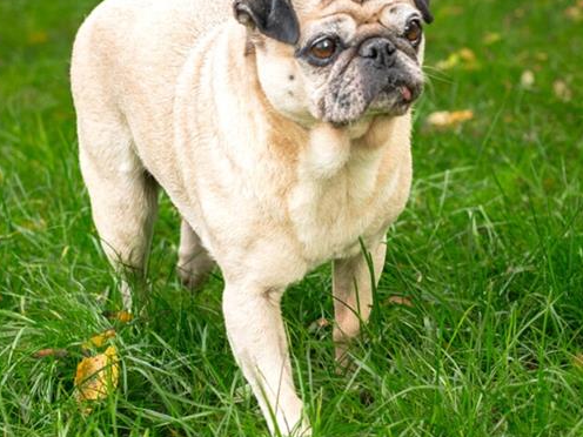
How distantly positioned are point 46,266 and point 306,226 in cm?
153

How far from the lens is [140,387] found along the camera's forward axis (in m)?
3.64

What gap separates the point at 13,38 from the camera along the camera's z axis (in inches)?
323

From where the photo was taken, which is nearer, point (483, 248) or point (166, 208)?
point (483, 248)

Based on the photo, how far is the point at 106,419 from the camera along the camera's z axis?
347 centimetres

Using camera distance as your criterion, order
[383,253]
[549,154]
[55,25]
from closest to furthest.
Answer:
[383,253] → [549,154] → [55,25]

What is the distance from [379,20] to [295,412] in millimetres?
1139

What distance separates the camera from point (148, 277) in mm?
4471

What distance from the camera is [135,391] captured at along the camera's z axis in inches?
142

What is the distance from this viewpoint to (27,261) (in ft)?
14.9

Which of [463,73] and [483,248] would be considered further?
[463,73]

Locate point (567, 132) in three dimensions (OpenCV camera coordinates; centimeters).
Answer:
(132, -41, 532)

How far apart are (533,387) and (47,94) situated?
4.37m

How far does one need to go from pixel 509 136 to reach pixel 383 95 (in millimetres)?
2488

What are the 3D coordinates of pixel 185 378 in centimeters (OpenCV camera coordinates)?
(-34, 51, 365)

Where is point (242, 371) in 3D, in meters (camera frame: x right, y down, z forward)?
(-0.15, 0.47, 3.48)

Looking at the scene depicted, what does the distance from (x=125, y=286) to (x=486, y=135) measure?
1937 mm

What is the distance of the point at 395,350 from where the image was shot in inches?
140

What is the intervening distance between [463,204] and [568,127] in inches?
42.1

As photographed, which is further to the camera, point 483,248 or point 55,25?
point 55,25

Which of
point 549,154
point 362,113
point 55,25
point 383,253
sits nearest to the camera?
point 362,113

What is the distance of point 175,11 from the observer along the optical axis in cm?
398

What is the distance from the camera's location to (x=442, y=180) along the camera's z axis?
498 cm
